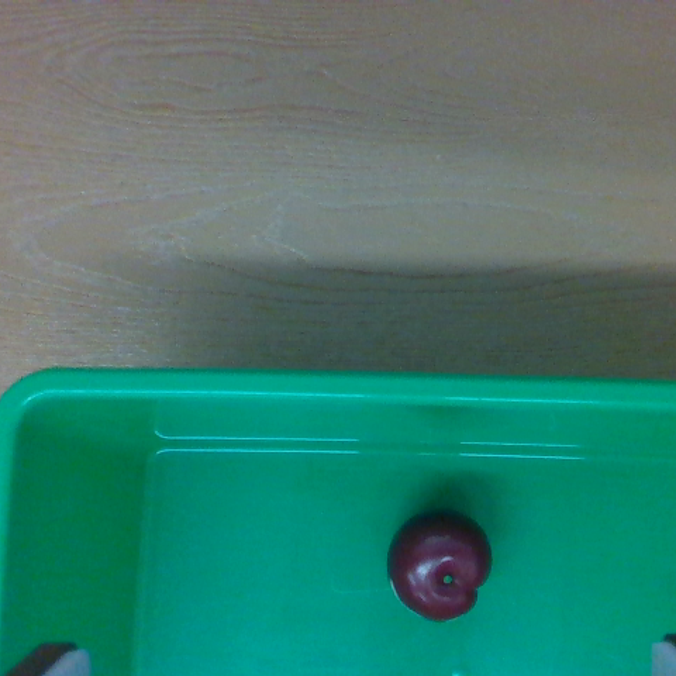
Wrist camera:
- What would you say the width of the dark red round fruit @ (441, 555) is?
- ~0.047 metres
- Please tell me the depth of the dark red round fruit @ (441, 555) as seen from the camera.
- ~0.414 metres
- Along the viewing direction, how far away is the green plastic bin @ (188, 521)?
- ~0.461 metres
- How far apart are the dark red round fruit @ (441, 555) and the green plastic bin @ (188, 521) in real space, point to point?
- ~0.141 metres
